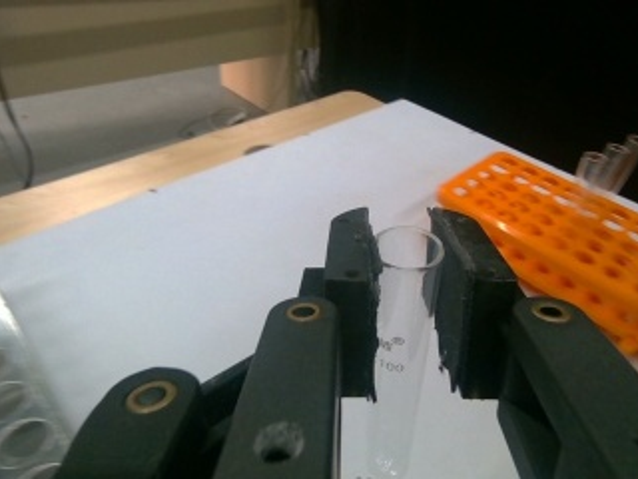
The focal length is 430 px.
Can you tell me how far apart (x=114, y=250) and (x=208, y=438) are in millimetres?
334

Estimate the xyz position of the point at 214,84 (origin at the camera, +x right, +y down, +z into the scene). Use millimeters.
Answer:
(-554, -828, 2356)

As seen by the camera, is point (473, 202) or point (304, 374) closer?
point (304, 374)

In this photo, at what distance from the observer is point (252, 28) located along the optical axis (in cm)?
171.8

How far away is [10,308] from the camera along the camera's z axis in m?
0.313

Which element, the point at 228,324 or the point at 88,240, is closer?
the point at 228,324

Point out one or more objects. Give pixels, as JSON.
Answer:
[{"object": "clear test tube", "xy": [403, 300]}]

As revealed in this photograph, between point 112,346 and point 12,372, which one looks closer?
point 12,372

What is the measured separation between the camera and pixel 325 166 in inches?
19.09

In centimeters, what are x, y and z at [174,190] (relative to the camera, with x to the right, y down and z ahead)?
(-14.0, -4.8, 43.3)

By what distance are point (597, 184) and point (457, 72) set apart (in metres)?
1.070

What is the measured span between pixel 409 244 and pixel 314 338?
0.042 metres

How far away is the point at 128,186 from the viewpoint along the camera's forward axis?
468 mm

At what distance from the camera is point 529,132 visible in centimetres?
112.9

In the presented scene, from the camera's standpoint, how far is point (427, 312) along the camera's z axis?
9.3 centimetres

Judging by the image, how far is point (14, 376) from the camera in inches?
7.74

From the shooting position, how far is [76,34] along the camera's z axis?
1.361 meters

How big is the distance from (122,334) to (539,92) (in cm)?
113.8
